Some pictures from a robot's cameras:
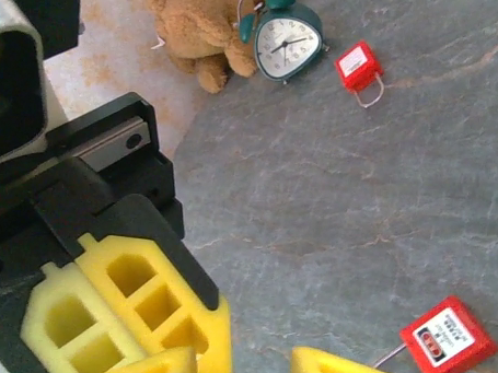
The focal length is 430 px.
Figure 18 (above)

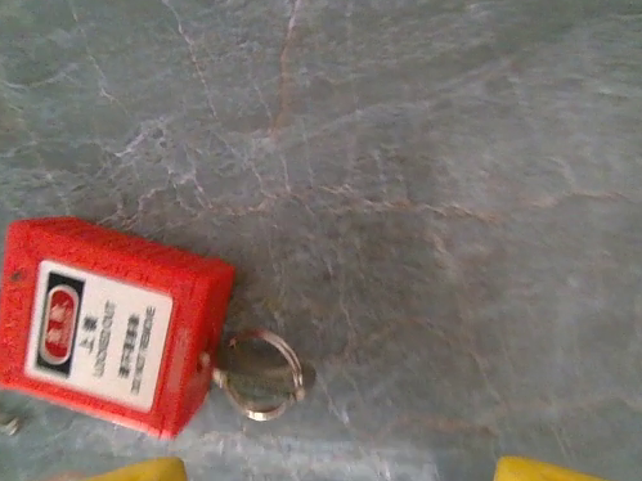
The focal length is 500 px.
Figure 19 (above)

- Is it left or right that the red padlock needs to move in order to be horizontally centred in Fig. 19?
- right
